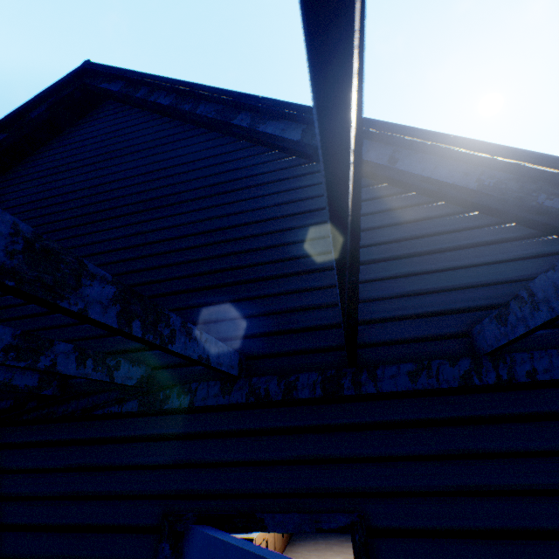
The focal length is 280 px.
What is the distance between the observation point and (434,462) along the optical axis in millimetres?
1583

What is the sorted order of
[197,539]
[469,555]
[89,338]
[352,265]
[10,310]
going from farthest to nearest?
1. [10,310]
2. [89,338]
3. [197,539]
4. [469,555]
5. [352,265]

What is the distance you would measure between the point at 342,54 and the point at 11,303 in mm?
4027

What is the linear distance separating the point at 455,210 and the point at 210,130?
9.68 ft

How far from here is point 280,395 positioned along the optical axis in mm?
1887

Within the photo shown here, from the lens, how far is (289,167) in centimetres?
293

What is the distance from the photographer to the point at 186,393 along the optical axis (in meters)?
2.04

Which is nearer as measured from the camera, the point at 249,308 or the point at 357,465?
the point at 357,465

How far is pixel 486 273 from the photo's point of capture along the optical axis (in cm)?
198

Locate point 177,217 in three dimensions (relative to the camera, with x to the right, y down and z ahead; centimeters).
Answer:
(-109, -66, 298)

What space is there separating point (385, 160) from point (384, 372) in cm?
155

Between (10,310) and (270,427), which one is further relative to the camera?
(10,310)

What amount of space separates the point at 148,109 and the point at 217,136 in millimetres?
1496

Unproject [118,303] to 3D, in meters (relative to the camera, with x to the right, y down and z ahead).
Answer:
(-0.56, 0.08, 0.97)

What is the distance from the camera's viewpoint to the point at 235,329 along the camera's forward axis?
2.24m

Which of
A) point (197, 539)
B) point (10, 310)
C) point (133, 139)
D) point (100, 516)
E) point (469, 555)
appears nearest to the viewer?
point (469, 555)

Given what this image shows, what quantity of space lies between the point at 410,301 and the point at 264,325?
1.10 meters

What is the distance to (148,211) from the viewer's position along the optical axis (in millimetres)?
3137

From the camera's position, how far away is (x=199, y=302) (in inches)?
96.0

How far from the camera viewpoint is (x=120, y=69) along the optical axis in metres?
3.85

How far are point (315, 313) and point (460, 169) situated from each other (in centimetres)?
142

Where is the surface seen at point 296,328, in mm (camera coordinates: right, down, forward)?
(129, 375, 2125)

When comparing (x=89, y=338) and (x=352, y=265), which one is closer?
(x=352, y=265)
